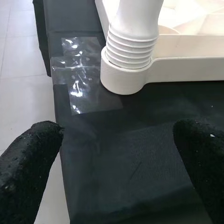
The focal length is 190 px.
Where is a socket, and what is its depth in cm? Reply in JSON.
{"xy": [122, 81], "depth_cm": 21.9}
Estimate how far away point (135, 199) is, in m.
0.16
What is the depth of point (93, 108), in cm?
22.4
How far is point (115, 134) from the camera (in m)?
0.20
